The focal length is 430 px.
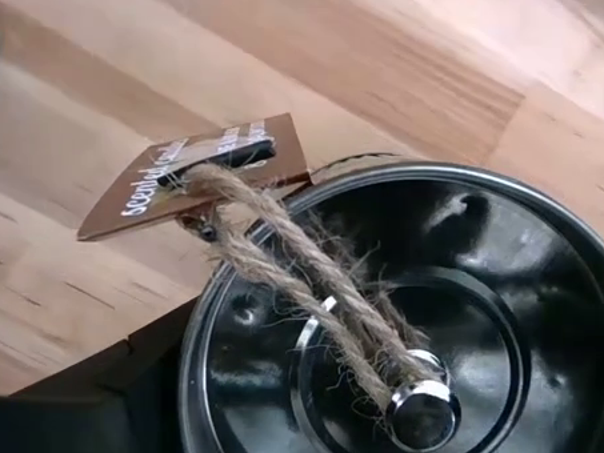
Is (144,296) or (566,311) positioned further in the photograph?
(144,296)

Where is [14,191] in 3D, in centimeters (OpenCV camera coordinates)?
(-10.5, -1.3, 17.3)

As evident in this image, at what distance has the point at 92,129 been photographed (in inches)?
6.54

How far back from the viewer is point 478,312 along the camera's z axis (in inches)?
2.96

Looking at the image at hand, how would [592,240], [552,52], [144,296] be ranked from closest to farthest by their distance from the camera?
[592,240], [552,52], [144,296]

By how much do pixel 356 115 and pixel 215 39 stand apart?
0.06 meters

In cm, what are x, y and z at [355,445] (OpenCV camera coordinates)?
(1.0, 4.0, 7.9)

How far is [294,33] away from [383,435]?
0.433 ft

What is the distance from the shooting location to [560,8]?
0.14 metres

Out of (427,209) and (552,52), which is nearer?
(427,209)

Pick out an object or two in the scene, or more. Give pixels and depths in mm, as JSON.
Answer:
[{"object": "silvery lidded candle holder", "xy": [458, 277], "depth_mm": 75}, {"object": "brown tag", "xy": [166, 201], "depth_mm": 85}]

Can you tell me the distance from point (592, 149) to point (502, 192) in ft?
0.38

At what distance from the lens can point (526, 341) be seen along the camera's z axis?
74mm

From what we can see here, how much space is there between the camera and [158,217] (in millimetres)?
83

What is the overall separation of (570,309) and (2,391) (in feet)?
0.68

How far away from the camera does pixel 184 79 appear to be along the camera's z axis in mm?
160

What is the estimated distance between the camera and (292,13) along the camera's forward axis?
153 mm

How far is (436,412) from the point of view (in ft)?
0.21
